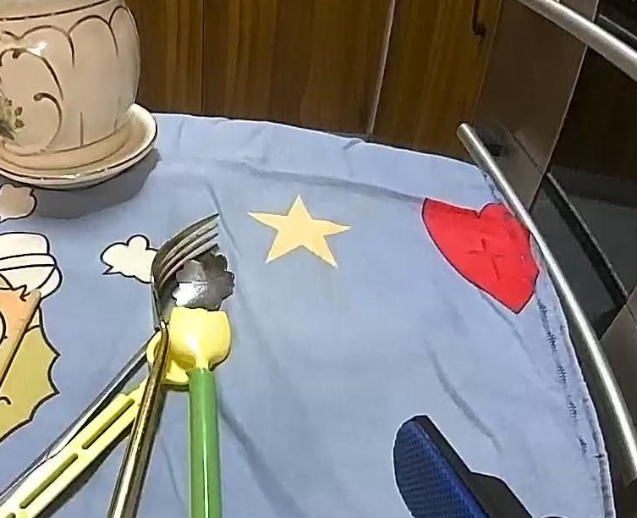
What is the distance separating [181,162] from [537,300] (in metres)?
0.210

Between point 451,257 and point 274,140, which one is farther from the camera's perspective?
point 274,140

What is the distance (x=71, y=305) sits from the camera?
0.202 m

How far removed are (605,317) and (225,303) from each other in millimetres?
392

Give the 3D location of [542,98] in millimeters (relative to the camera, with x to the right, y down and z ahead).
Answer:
(268, -180, 544)

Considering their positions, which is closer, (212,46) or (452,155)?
(452,155)

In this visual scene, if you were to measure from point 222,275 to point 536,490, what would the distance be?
15.7 cm

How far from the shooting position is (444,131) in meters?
0.827

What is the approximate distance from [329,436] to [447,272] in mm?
115

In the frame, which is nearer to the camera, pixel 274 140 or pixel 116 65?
pixel 116 65

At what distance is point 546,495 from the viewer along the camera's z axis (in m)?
0.172

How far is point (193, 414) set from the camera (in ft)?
0.549

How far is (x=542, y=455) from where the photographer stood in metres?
0.186

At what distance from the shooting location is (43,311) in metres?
0.197

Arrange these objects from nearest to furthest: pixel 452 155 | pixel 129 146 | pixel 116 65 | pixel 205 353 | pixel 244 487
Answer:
1. pixel 244 487
2. pixel 205 353
3. pixel 116 65
4. pixel 129 146
5. pixel 452 155

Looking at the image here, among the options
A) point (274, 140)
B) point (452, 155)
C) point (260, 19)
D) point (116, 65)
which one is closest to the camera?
point (116, 65)

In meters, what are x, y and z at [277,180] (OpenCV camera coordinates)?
(-0.022, -0.044, 0.290)

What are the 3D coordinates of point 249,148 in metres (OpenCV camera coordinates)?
(-0.041, -0.068, 0.314)

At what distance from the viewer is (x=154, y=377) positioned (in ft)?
0.578

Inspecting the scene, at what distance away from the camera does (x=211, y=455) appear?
0.157m

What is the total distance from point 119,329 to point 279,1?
3.309ft

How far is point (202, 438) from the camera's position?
16.1 cm

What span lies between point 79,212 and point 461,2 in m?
0.700
